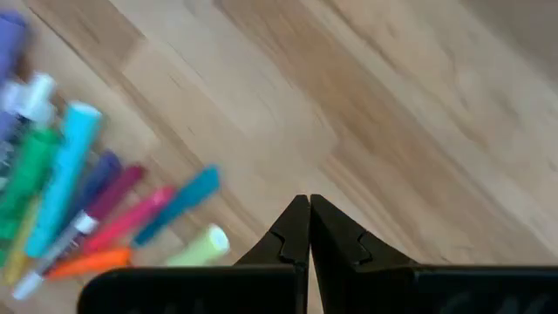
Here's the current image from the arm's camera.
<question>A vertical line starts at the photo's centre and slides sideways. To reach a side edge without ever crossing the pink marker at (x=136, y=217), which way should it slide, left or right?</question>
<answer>Right.</answer>
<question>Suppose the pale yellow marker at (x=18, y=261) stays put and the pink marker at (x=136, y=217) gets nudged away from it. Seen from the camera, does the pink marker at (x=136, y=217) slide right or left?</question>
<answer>Right.</answer>
